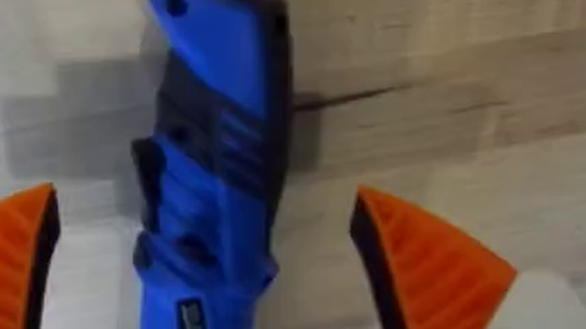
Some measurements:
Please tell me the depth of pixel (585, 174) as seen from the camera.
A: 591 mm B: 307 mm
B: 307 mm
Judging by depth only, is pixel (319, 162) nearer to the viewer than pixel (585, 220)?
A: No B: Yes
B: Yes
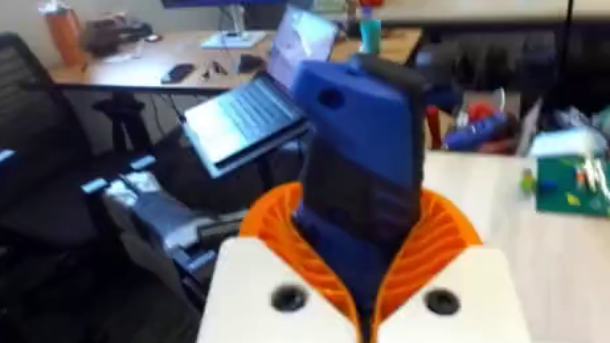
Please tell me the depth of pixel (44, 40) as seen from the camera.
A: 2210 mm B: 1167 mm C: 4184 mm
A: 2210 mm
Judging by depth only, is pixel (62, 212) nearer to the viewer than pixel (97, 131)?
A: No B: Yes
B: Yes
